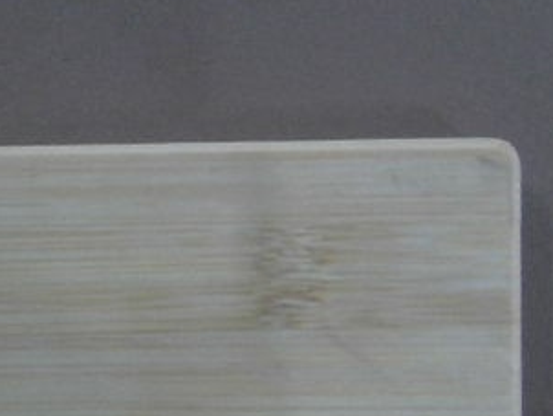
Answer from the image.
Depth of point 341,39 from the viewer? (in centimeters)
17.7
Tell me how far into the scene point 198,398 sits, measured from the camera. (in centimeters)
15.6
Need depth of point 202,98 from the camera. (in centimeters)
17.4
Give the depth of point 464,147 relative to the camera. (in centimeters)
16.3
Estimate the camera's range to point 365,290. (in centimeters)
16.0
Checking: how far is point 378,52 from my camera right now? (in centimeters)
17.8
If I'm looking through this camera, how far away is point 264,264? (in centimeters)
15.9
